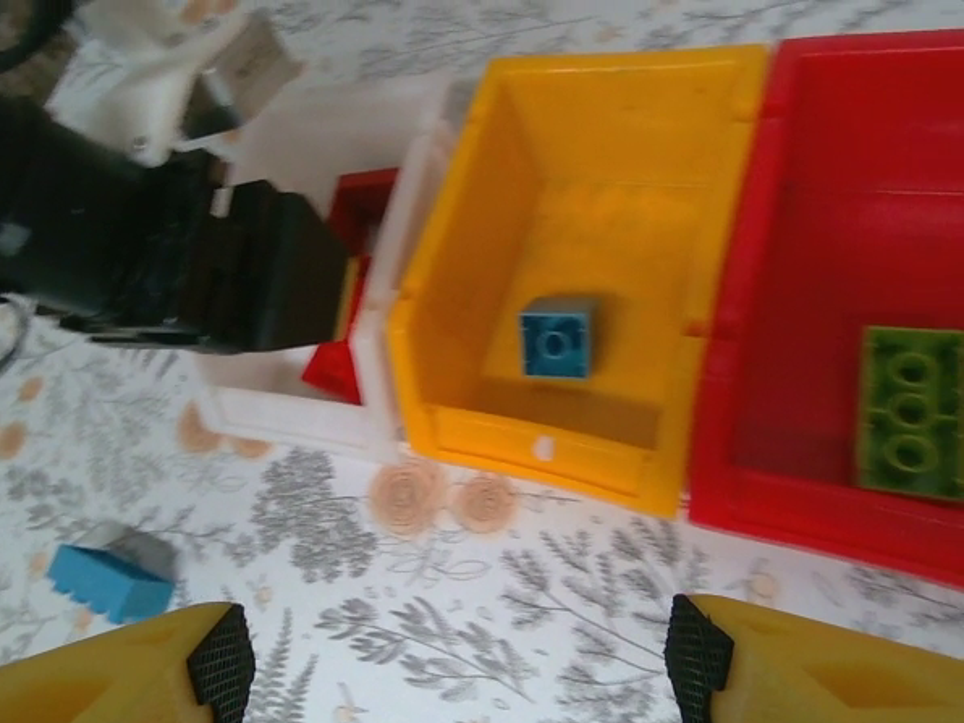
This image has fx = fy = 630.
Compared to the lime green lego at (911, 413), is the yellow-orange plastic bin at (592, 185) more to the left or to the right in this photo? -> Left.
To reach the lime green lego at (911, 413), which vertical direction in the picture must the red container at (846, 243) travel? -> Down.
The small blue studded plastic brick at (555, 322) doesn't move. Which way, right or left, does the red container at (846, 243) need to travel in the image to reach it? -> Left.
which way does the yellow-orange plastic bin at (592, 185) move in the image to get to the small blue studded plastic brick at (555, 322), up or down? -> Down.
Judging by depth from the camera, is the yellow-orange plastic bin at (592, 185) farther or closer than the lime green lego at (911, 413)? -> Farther.
